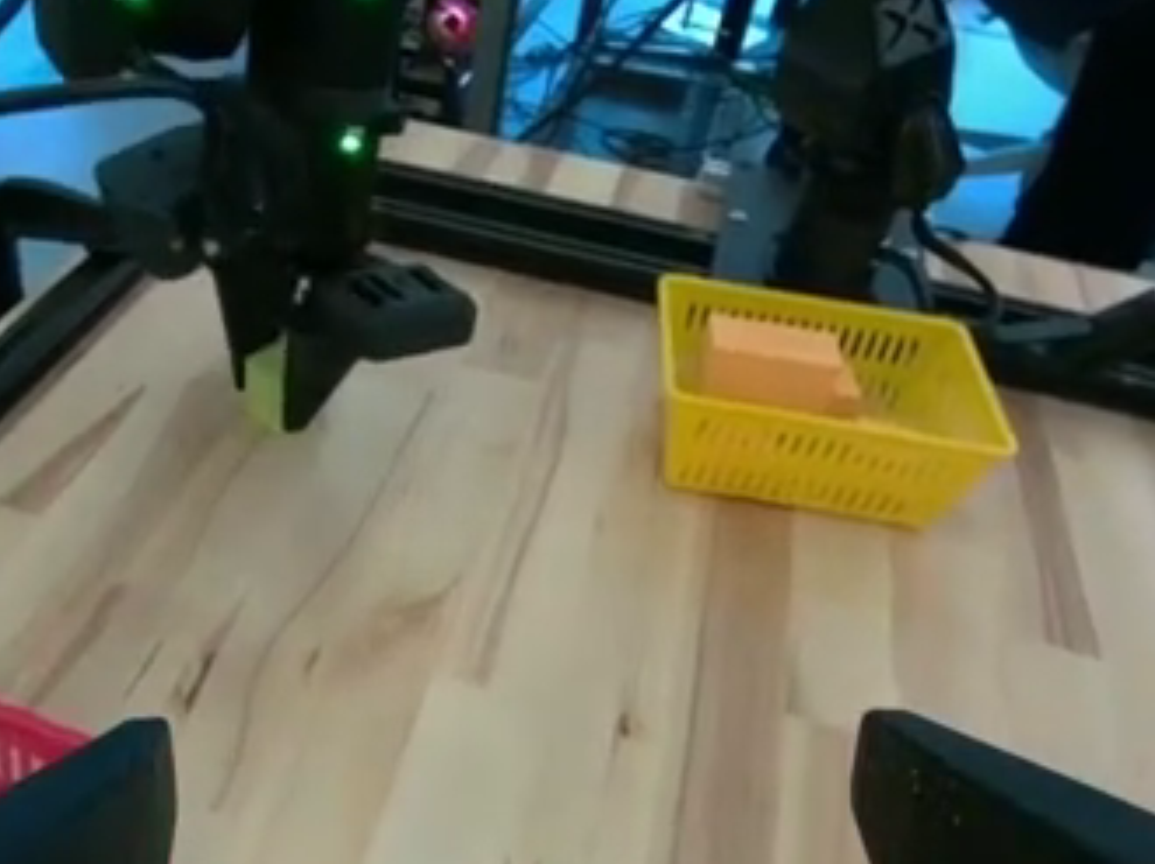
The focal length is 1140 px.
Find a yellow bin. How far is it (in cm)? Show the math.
Position in the image: (894, 466)
Edges: (662, 378), (1014, 436)
Size in pixels = sqrt((1014 - 662)**2 + (436 - 378)**2) = 357 px
Physical size ~ 16.0 cm
Depth = focal length * physical size / size in pixels = 1140 * 16.0 / 357 = 51.1 cm
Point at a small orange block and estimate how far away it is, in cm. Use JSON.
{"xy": [775, 365], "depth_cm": 51.2}
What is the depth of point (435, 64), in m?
2.405
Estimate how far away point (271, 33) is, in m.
0.408
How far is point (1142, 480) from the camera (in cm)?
57.5
